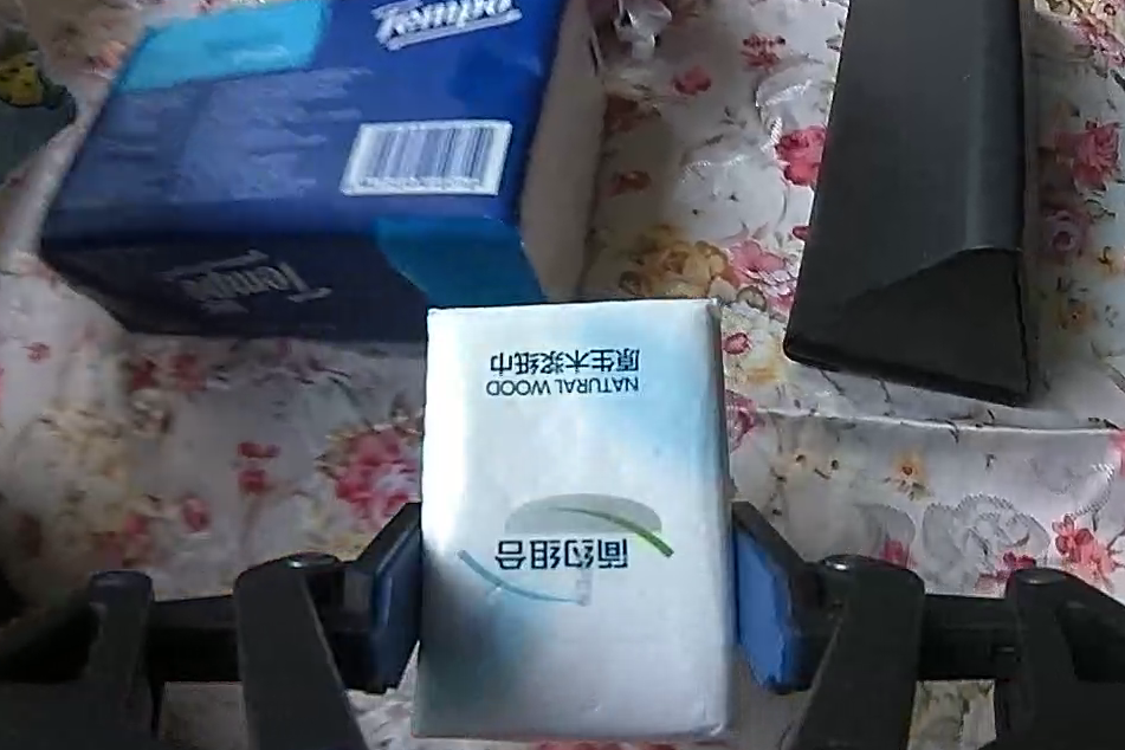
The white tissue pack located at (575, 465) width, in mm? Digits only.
43
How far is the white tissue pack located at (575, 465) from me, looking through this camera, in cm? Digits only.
12.3
